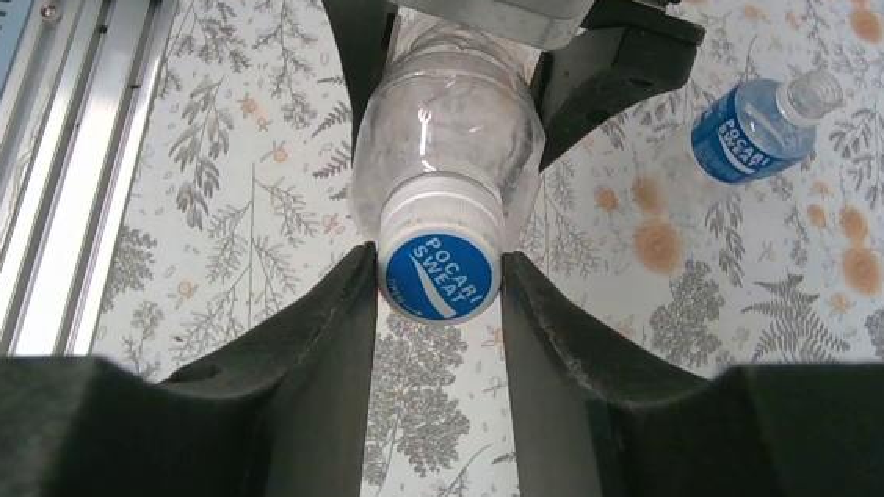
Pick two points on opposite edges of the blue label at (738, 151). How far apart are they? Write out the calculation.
Actual size ≈ 5.6 cm
Opposite edges: (705, 112), (760, 178)
Apparent size = √((760 − 705)² + (178 − 112)²) = 86 px
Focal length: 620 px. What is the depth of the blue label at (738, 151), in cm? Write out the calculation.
Depth = focal length × actual size / apparent size = 620 × 5.6 / 86 = 40.4 cm
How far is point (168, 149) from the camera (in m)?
0.410
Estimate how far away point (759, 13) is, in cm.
58.6
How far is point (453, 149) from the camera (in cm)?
16.4
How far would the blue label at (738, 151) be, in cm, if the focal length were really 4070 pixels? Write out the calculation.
Depth = focal length × actual size / apparent size = 4070 × 5.6 / 86 = 265.0 cm
